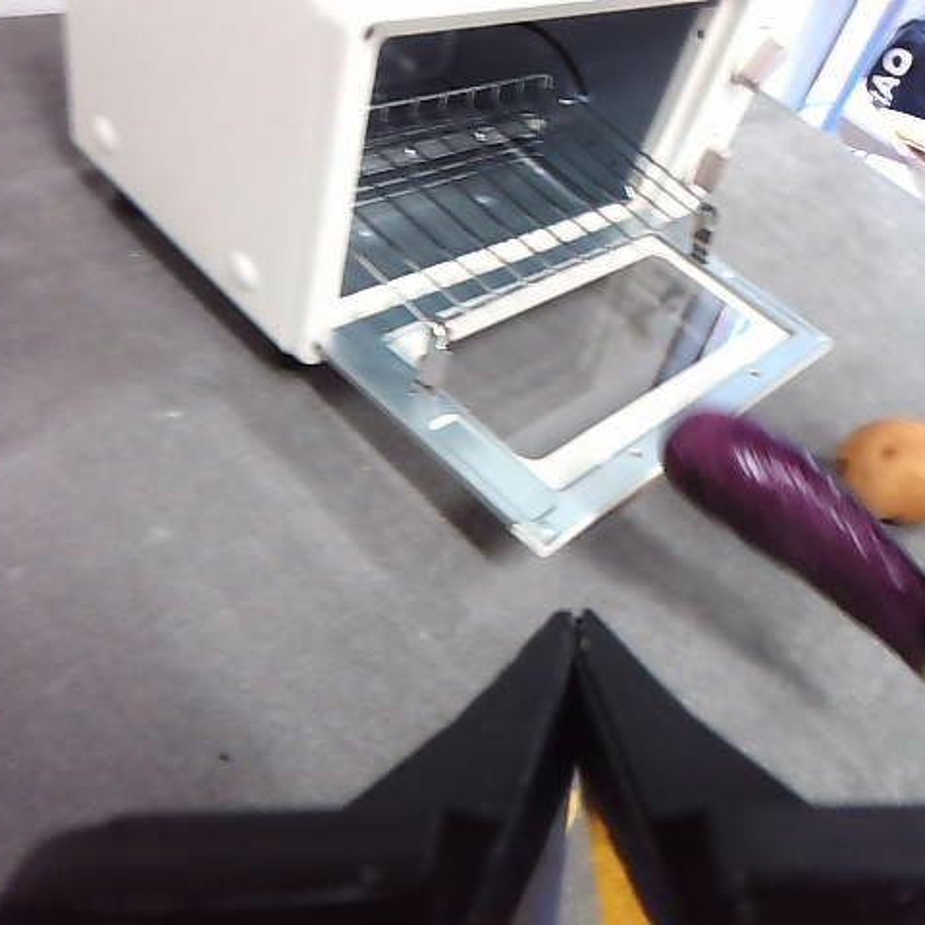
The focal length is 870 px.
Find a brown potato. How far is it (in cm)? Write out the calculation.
Pixel: (914, 471)
Edge pixels: (913, 421), (913, 523)
Size in pixels = 523 − 421 = 102 px
Physical size ≈ 6.0 cm
Depth = focal length × physical size / size in pixels = 870 × 6.0 / 102 = 51.2 cm
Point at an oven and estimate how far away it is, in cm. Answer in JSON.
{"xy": [191, 135], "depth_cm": 40.4}
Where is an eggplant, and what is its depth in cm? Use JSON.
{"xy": [810, 521], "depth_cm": 34.8}
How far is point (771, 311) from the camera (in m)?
0.57
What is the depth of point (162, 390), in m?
0.43
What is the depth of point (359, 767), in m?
0.34
